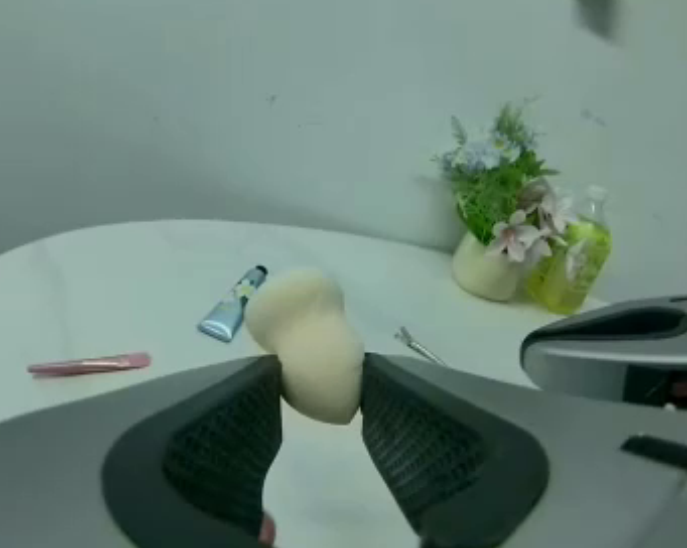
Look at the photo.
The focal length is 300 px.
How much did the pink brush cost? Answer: Can't tell from the photo.
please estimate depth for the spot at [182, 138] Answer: 20.6in
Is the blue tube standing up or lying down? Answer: The blue tube is lying down.
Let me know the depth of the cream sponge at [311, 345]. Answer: 4.4in
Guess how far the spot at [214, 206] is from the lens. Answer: 23.2in
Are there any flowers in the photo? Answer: Yes, there are flowers in a pot near the wall.
